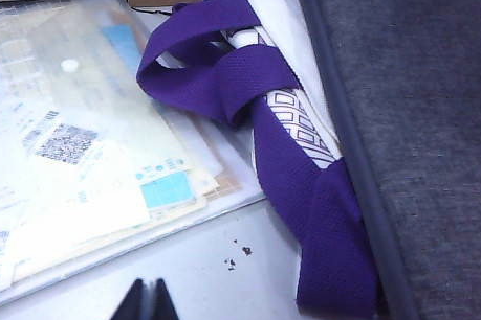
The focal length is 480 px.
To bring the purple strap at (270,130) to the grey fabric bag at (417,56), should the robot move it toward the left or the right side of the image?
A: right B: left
A
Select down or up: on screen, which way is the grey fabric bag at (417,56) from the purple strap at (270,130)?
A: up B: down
A
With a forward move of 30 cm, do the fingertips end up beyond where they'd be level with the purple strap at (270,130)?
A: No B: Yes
B
